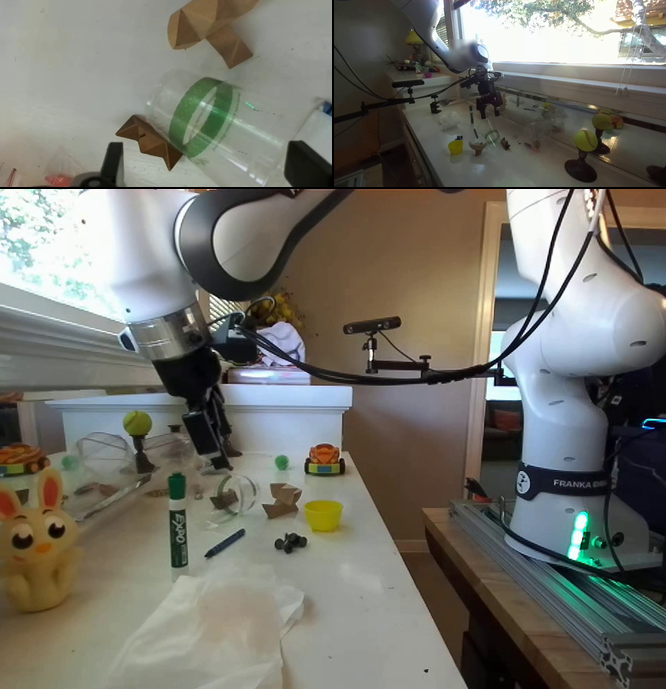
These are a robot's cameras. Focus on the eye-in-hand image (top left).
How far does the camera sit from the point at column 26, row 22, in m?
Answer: approximately 0.350 m
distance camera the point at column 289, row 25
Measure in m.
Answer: approximately 0.248 m
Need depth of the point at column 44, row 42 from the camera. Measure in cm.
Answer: approximately 34.0 cm
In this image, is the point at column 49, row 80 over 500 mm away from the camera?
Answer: no
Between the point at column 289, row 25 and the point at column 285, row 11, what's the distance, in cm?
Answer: approximately 1.2 cm
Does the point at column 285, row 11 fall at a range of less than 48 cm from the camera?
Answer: yes
